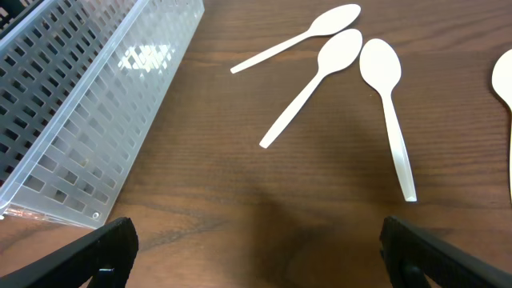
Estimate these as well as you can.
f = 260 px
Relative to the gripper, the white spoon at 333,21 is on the right.
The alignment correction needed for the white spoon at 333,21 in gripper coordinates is 9 centimeters to the right and 8 centimeters up.
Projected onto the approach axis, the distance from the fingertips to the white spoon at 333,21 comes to 27 centimeters.
